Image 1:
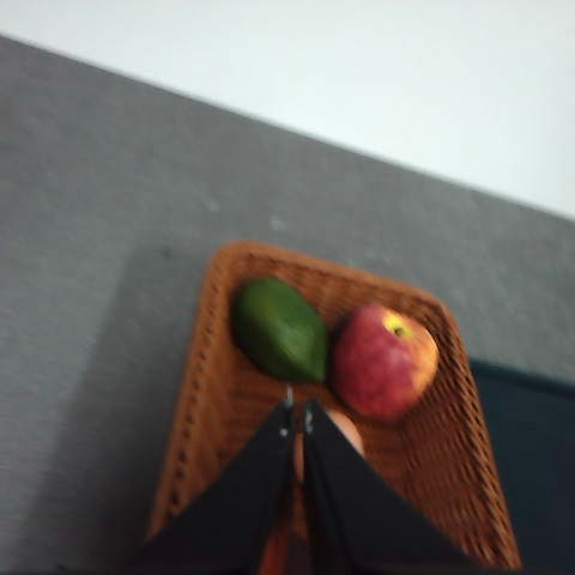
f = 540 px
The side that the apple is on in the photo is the right.
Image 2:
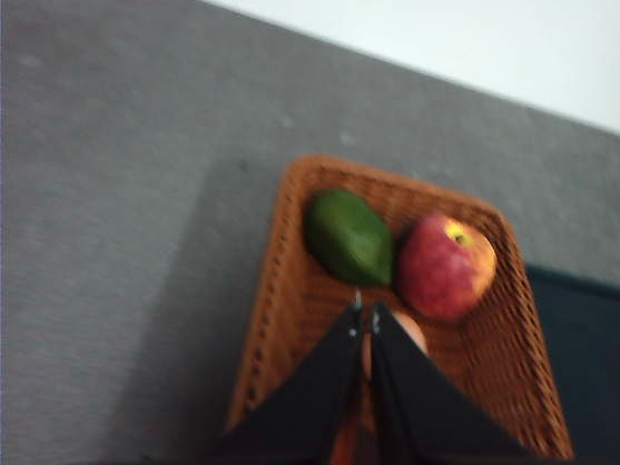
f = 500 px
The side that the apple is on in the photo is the right.
